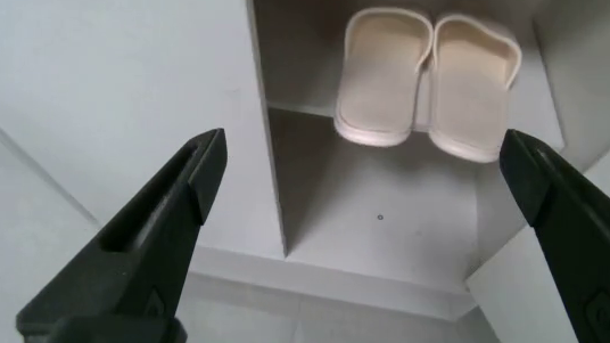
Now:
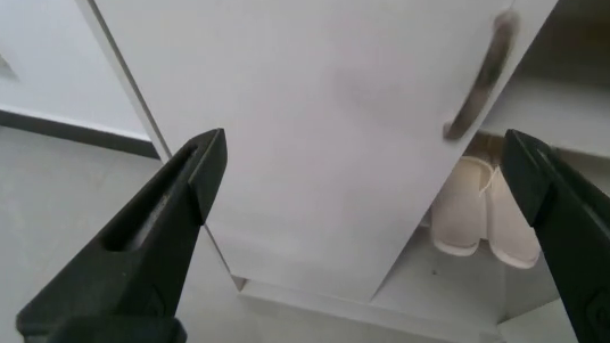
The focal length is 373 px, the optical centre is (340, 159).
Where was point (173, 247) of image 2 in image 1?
on the gripper
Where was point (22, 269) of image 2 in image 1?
out of view
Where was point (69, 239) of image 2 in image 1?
out of view
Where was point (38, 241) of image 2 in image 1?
out of view
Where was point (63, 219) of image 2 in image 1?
out of view
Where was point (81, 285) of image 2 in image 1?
on the gripper
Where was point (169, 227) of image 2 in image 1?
on the gripper
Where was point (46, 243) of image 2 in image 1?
out of view
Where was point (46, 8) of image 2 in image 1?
out of view
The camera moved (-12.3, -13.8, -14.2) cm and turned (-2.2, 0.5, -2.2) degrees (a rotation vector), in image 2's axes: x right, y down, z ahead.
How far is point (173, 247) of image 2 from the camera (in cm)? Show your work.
Match in image 1: it moves with the camera, so can't triangulate
Depth by eye ~ 8.6 cm
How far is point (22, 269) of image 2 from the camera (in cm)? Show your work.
Match in image 1: out of view, so can't triangulate
Depth by eye ~ 75.4 cm
